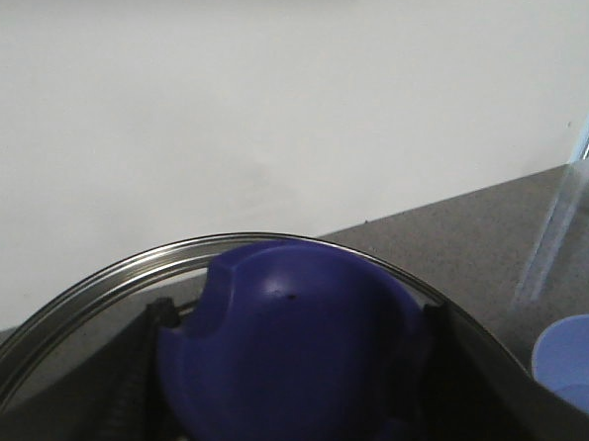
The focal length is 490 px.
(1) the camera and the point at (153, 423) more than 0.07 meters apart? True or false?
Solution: True
